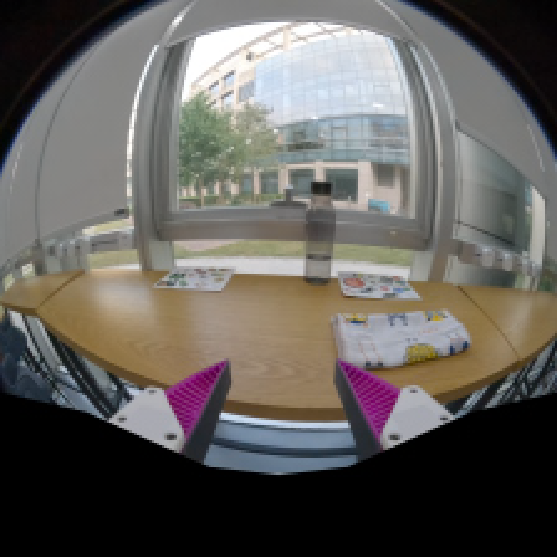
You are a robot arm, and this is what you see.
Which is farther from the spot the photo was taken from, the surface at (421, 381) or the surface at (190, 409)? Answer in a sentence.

Of the surface at (421, 381) and the surface at (190, 409), the one sitting further away is the surface at (421, 381).

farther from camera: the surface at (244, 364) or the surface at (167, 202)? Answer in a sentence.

From the camera's viewpoint, the farther of the surface at (244, 364) and the surface at (167, 202) is the surface at (167, 202).

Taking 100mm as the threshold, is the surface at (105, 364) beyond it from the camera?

Yep

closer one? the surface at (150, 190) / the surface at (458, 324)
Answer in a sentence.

For the surface at (150, 190) versus the surface at (458, 324), closer to the camera is the surface at (458, 324).

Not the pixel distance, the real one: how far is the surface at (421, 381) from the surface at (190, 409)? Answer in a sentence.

The Euclidean distance from the surface at (421, 381) to the surface at (190, 409) measures 305mm.

